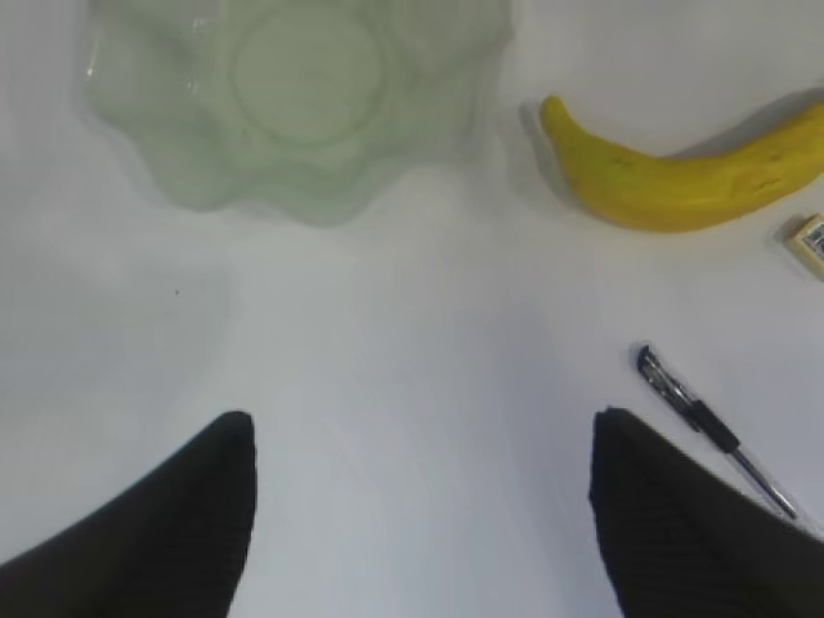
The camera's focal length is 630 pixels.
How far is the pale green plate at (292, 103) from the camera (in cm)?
33.8
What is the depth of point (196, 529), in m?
0.09
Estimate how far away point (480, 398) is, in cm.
34.5
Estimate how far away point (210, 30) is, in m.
0.38
